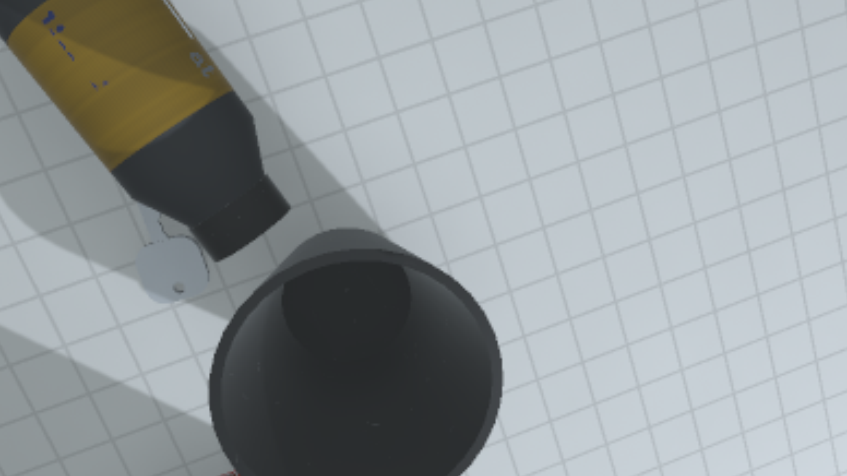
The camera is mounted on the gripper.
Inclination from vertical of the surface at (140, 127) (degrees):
84
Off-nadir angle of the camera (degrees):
16
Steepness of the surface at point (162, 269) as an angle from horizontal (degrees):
0
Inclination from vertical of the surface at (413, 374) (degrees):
8
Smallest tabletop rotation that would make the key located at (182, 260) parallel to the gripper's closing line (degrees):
75
